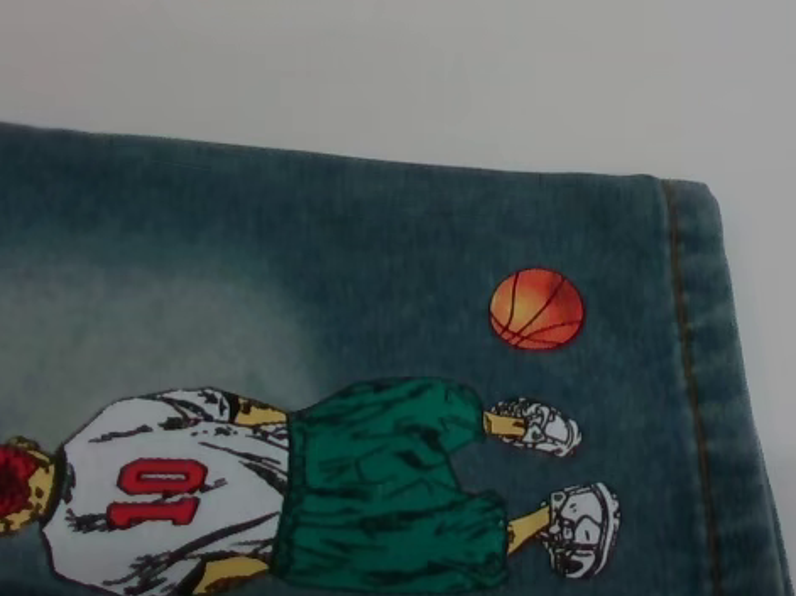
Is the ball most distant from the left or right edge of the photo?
Left.
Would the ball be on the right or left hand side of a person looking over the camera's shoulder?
Right.
